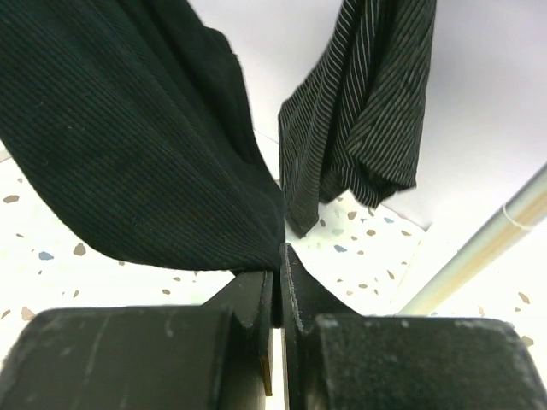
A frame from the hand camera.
<question>Tell me the distance from the viewpoint to the surface at (423, 85). Round it.</question>
<answer>30 cm</answer>
<question>From the camera, how far is the surface at (439, 59)? Round it.</question>
<answer>37 cm</answer>
<question>Could you estimate how far the surface at (443, 184) is from the camera? Round it.</question>
<answer>46 cm</answer>
<question>Which is at less depth: the surface at (126, 137) or the surface at (511, 142)?</question>
<answer>The surface at (126, 137)</answer>
<question>In this photo, does the surface at (38, 46) lie less than 4 cm from the point the shot was taken from?</question>
<answer>No</answer>
<question>Guess how far the surface at (332, 157) is from the lens. Round it.</question>
<answer>37 cm</answer>
